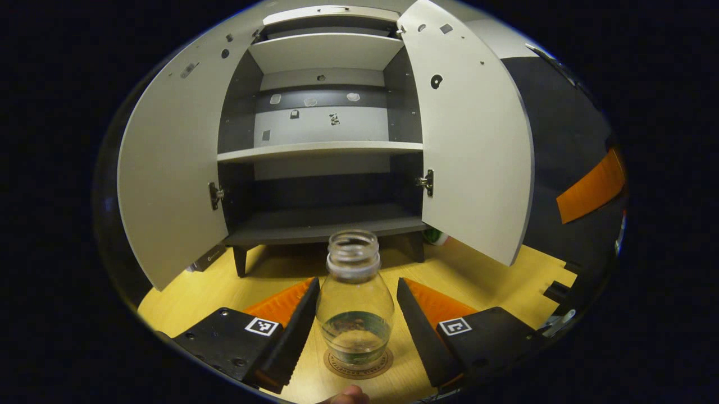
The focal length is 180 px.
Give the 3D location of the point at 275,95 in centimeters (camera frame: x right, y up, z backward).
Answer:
(-31.0, 46.4, -49.6)

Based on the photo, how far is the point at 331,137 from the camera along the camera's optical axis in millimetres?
591

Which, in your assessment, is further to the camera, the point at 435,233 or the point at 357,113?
the point at 357,113

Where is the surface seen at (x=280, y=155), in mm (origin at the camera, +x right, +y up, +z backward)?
(-172, 123, -356)

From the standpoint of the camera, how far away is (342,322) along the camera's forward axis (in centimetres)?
10.4

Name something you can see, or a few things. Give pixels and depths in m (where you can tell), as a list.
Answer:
- bottle [353,307]: 0.105 m
- cabinet [319,148]: 0.312 m
- tabletop [185,292]
- coaster [359,372]

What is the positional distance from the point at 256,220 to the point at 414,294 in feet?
1.46

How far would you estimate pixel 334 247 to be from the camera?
11.3cm

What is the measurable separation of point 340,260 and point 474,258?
1.533 ft

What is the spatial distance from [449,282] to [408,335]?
180 mm

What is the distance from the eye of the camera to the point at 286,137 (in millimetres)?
556

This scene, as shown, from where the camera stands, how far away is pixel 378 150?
0.39 meters

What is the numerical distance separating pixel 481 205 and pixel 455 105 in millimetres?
196

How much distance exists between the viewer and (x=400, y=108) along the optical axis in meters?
0.47

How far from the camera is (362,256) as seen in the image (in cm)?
10.9

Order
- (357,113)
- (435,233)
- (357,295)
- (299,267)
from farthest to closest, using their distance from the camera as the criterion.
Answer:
(357,113) → (435,233) → (299,267) → (357,295)

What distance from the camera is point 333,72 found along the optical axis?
1.689 feet

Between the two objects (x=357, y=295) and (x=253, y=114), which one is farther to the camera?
(x=253, y=114)
